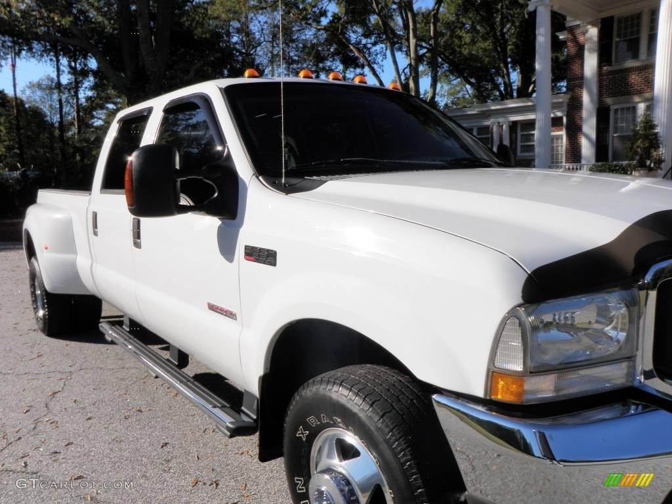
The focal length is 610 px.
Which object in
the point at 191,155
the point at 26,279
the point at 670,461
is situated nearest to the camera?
the point at 670,461

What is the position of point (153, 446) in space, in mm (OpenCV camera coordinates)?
(-1012, 1077, 3396)

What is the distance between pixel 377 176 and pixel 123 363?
10.5ft

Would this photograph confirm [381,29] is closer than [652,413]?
No

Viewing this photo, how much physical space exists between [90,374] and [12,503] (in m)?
1.82

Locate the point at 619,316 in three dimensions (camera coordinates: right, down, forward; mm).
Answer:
(747, 170, 1615)

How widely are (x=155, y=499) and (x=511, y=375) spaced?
79.1 inches

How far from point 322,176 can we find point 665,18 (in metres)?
14.7

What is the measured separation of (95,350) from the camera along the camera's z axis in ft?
17.2

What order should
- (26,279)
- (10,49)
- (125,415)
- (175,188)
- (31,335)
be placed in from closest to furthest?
(175,188) → (125,415) → (31,335) → (26,279) → (10,49)

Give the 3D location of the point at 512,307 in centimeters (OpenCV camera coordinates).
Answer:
(44, 14, 153)

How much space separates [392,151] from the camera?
123 inches

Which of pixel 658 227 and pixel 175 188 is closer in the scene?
pixel 658 227

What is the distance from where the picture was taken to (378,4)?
19.3 m

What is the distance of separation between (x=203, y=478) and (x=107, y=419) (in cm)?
103

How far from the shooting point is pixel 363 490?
1886 mm

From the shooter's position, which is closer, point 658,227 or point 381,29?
point 658,227

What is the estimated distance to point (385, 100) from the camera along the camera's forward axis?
3.54 meters

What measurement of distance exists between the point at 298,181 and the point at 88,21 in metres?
21.8

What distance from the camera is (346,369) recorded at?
6.73 feet

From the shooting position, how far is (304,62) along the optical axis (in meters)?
16.8

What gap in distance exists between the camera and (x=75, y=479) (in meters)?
3.05

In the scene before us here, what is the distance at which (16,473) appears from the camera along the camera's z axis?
3.13 metres
